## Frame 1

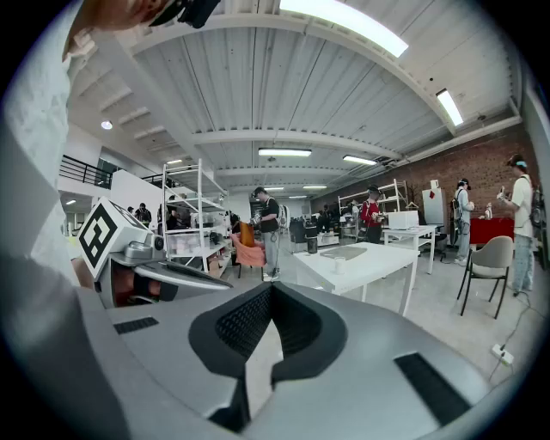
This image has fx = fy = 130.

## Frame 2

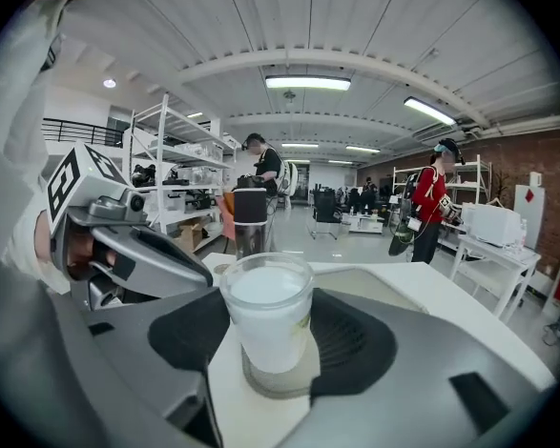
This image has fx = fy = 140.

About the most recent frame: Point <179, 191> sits 1.51 metres from the camera.
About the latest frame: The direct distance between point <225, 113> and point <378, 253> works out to 4.65 metres.
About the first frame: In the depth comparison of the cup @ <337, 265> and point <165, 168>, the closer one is the cup @ <337, 265>.
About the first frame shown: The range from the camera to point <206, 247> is 1.95 metres.
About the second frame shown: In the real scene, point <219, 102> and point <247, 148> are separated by 2.26 metres, point to point.
